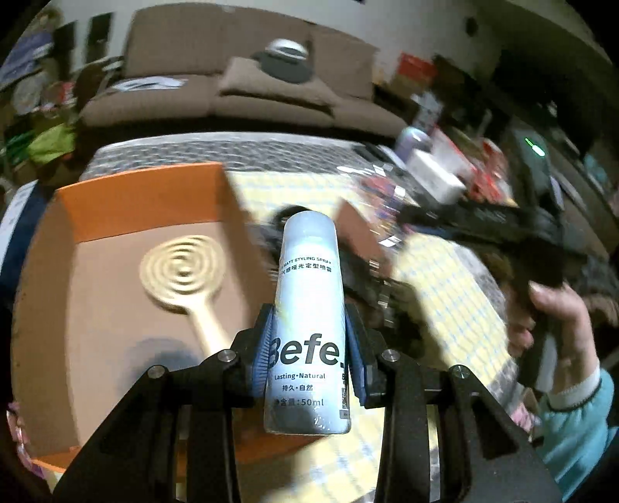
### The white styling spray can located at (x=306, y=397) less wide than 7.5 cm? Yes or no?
yes

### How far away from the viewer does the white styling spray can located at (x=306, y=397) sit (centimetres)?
7.7

